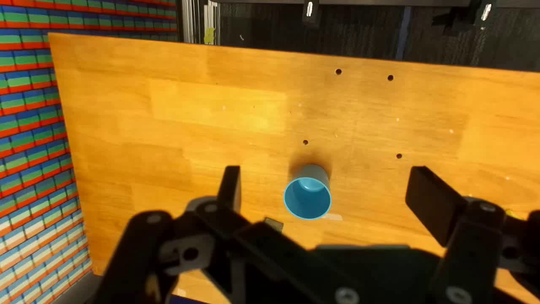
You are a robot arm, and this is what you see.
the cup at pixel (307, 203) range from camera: 566 millimetres
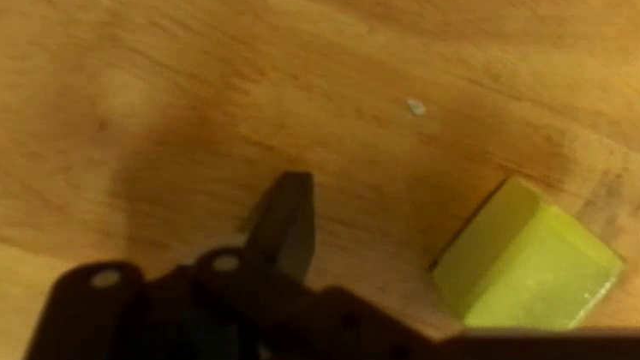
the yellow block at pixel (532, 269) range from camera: 152 millimetres
